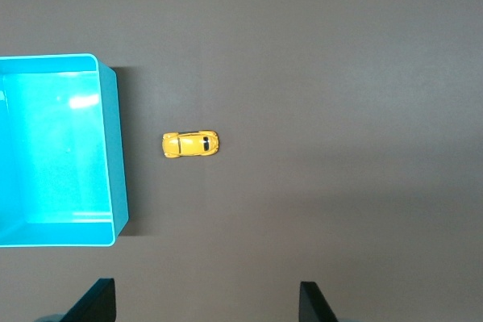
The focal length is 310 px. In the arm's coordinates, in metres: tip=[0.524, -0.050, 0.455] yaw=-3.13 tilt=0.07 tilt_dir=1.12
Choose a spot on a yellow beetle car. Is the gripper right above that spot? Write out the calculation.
Yellow beetle car: at (202, 143)
Spot straight below the gripper: (230, 176)
Offset right in the picture: about -0.048 m
Offset up in the picture: about 0.069 m
Picture right, in the arm's axes = (cos(yaw), sin(yaw)) = (cos(-3.13), sin(-3.13)) = (-1.000, -0.012)
Picture up, in the arm's axes = (-sin(yaw), cos(yaw)) = (0.012, -1.000)
Move = offset right * picture right + offset up * picture up = -0.048 * (-1.000, -0.012) + 0.069 * (0.012, -1.000) = (0.049, -0.068) m
Goal = tip + move = (0.524, -0.050) + (0.049, -0.068) = (0.573, -0.118) m
Length of the move = sqrt(0.049^2 + (-0.068)^2) = 0.084 m
Lined up (within 0.02 m)? 0.084 >= 0.02, so no
